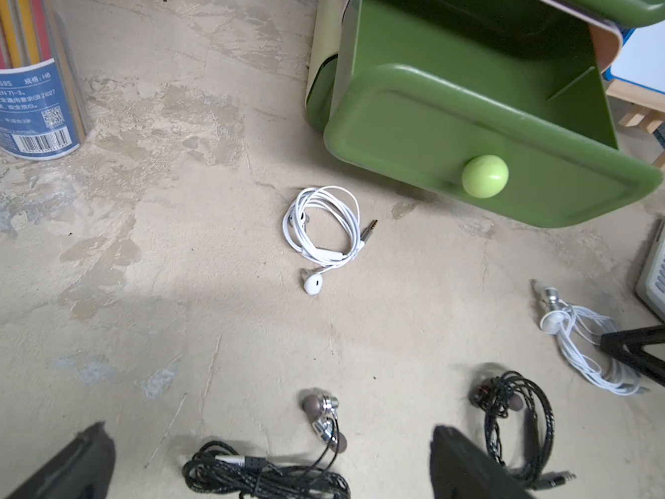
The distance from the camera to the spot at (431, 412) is 0.25 m.
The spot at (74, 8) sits 0.28 m from the camera.
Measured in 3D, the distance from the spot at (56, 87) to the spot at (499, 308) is 0.37 m.
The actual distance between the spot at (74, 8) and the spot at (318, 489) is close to 0.42 m.
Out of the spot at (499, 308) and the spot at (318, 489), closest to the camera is the spot at (318, 489).
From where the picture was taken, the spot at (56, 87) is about 0.18 m away.
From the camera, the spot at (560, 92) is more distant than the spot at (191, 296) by 0.09 m.
